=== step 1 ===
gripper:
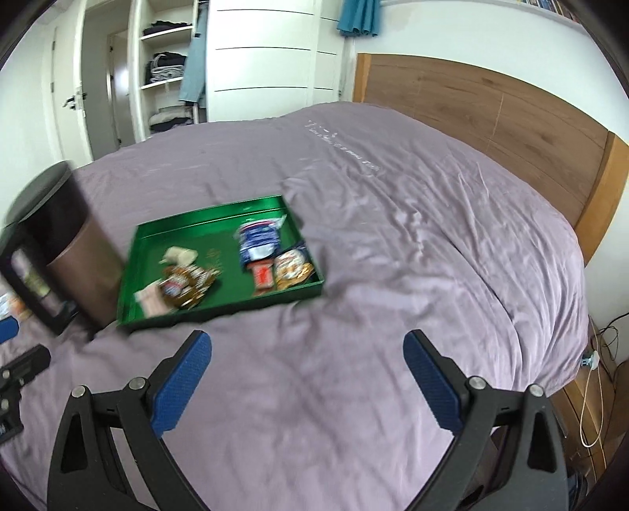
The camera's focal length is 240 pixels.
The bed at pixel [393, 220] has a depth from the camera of 45.2 cm.
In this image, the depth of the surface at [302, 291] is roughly 31.7 cm.
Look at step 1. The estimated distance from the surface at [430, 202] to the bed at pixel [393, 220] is 10.3 cm.
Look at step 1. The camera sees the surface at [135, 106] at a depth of 94.7 cm.
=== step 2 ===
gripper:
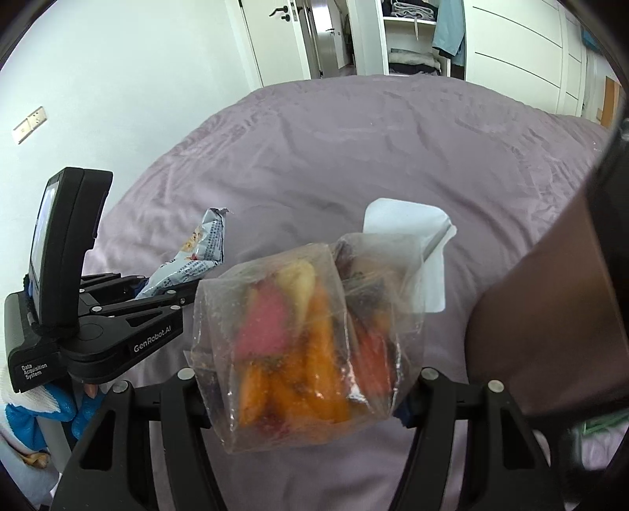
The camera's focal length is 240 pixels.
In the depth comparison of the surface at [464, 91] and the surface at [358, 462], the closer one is the surface at [358, 462].
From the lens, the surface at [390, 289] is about 7.8 cm away.
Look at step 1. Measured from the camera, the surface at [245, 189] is 49.9 cm away.
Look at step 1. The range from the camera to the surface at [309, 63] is 120.4 cm.
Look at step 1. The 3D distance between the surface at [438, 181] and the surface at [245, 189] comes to 43.3 cm.
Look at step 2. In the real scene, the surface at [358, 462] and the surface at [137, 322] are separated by 16.0 cm, point to point.
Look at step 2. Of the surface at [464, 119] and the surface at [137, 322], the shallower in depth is the surface at [137, 322].
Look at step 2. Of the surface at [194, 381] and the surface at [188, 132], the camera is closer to the surface at [194, 381].
